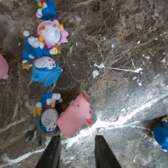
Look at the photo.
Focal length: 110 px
Question: alignment move for the tipped pig seen at [76, 114]? Measure in cm.
Answer: 0.1 cm to the left and 0.5 cm up

Question: Relative to the hand, does the grey-hatted figurine seen at [48, 119] fall on the left or right?
Answer: Left

Question: tcp to the tipped pig seen at [76, 114] along the approach axis, how far
Measure in cm.
Answer: 2.4 cm

Question: How far past the fingertips, in the pointing direction, is the grey-hatted figurine seen at [48, 119]? Measure in cm.
Answer: 2.4 cm

